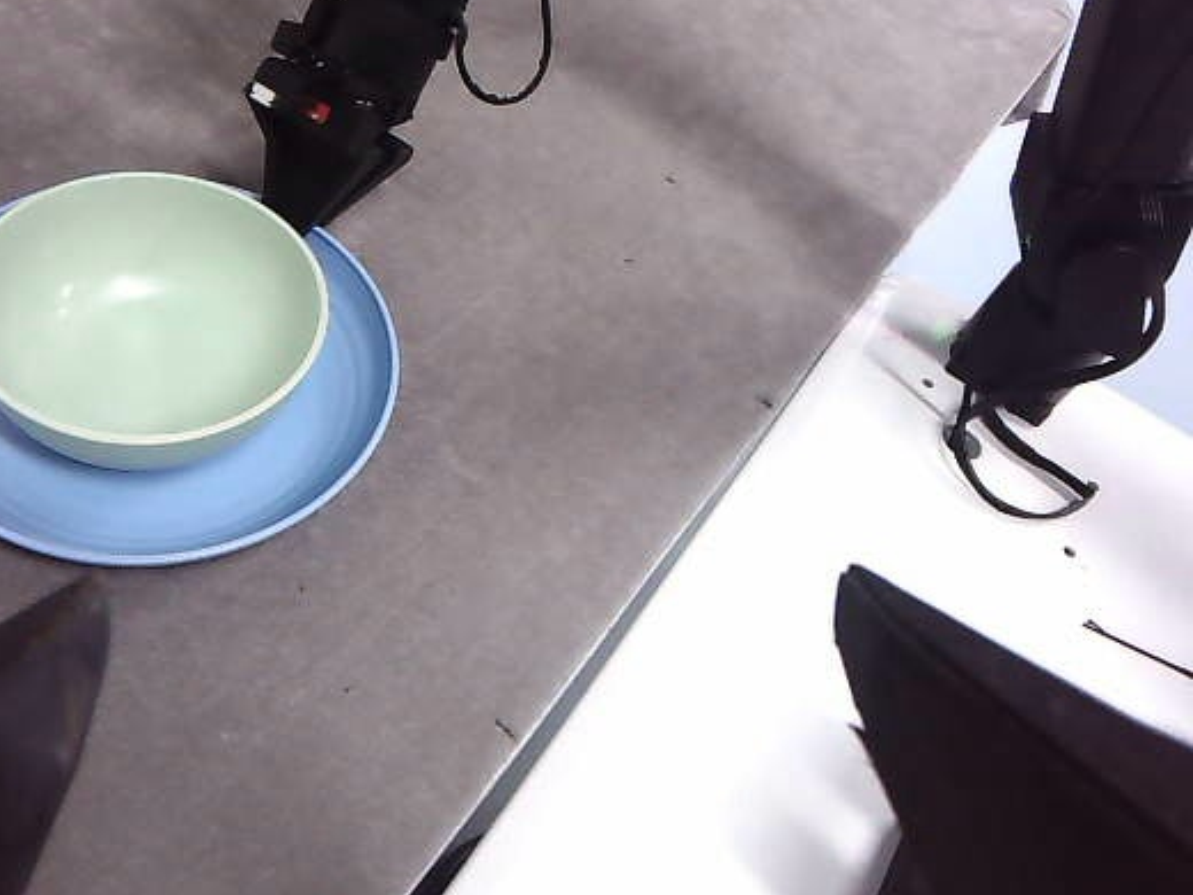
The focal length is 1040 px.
Operator: Before I do anything, I need to know how wide the bowl is.
Robot: Probably around 13 cm.
Operator: Tell me how far into the scene the bowl sits, measured from the camera.
Robot: About 46 cm from the camera.
Operator: How far does the camera sit from the blue plate?
Robot: Depth: 40 cm.
